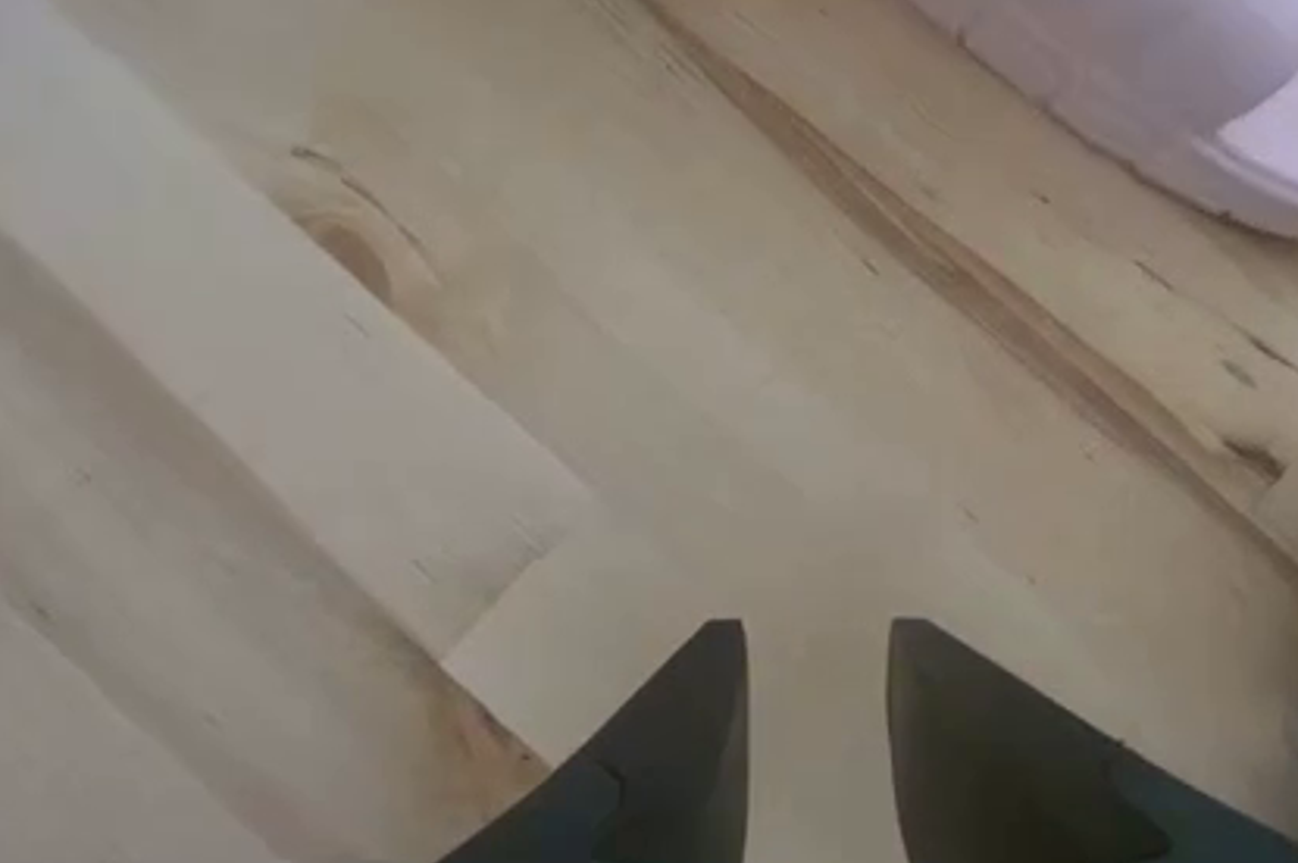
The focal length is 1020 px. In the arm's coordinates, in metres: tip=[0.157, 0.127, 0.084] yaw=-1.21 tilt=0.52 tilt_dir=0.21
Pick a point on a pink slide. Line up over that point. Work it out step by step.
Pink slide: pixel (1280, 51)
Spot straight below the gripper: (743, 643)
Offset right in the image: about 0.102 m
Offset up in the image: about 0.114 m
Image right, in the arm's axes = (cos(yaw), sin(yaw)) = (cos(-1.21), sin(-1.21)) = (0.353, -0.936)
Image up, in the arm's axes = (-sin(yaw), cos(yaw)) = (0.936, 0.353)
Move = offset right * image right + offset up * image up = 0.102 * (0.353, -0.936) + 0.114 * (0.936, 0.353) = (0.143, -0.055) m
Target = tip + move = (0.157, 0.127) + (0.143, -0.055) = (0.300, 0.072) m
Length of the move = sqrt(0.143^2 + (-0.055)^2) = 0.153 m
Lined up to begin with (within 0.02 m)? 0.153 >= 0.02, so no
